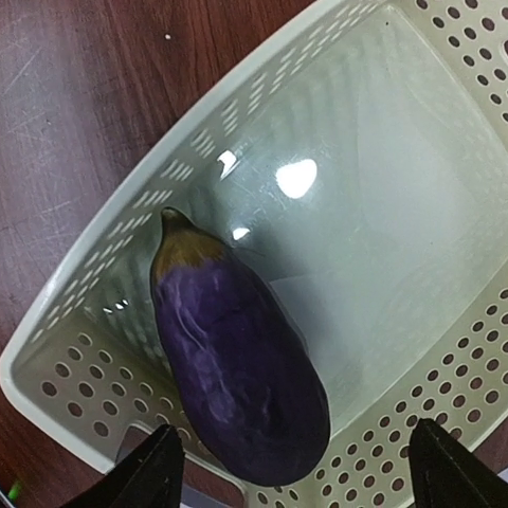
[request] Along the approach axis, how far is the eggplant at (x=237, y=360) ahead of the jaws, in millimetres? Reply in plain English.
[reply] The eggplant at (x=237, y=360): 54 mm.
[request] How far across, left or right, is the eggplant at (x=237, y=360) from the jaws, in millimetres? Reply in plain English.
[reply] Looks like 24 mm to the left.
